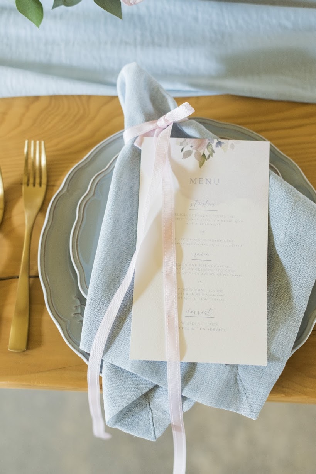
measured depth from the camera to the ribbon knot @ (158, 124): 0.514 meters.
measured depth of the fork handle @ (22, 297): 0.523 meters.
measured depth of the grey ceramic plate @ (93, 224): 0.524 meters.
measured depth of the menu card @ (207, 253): 0.494 meters.
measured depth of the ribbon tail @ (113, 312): 0.483 meters.
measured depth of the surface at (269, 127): 0.582 meters.
